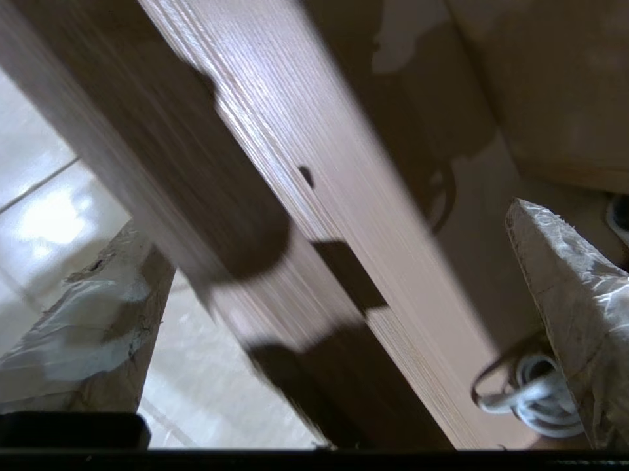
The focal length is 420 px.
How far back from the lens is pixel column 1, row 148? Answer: Roughly 42.8 cm.
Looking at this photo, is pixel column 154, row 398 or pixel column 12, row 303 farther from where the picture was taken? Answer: The farther one is pixel column 154, row 398.
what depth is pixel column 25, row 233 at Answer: 45.0 cm.
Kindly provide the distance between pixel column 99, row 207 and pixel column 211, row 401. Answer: ~28.7 cm
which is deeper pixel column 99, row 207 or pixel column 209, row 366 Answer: I'd go with pixel column 209, row 366.
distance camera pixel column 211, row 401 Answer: Estimated at 55.8 cm.
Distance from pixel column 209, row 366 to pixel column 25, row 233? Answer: Around 26.4 cm.
